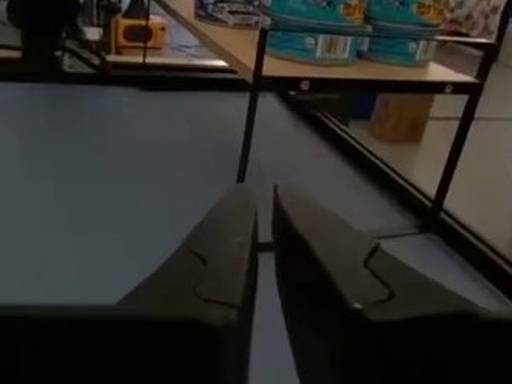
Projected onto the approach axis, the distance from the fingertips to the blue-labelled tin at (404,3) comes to 12.2 inches.
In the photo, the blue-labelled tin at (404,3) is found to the right of the gripper.
